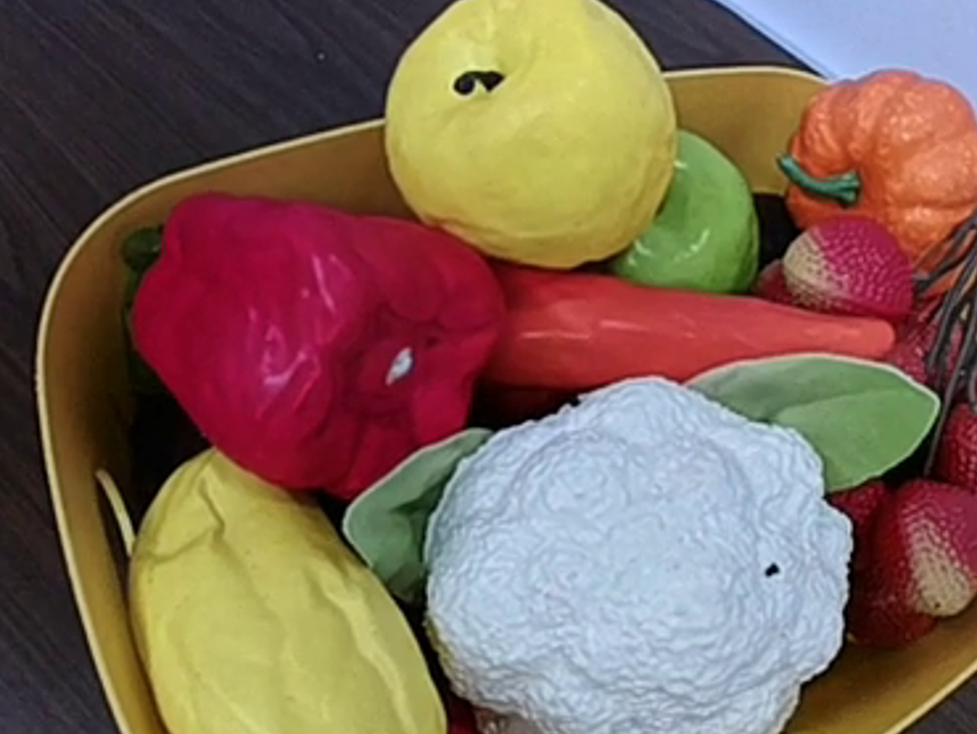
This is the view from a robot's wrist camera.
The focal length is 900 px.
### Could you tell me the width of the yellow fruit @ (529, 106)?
3.0 inches

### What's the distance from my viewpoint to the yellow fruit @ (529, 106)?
7.9 inches

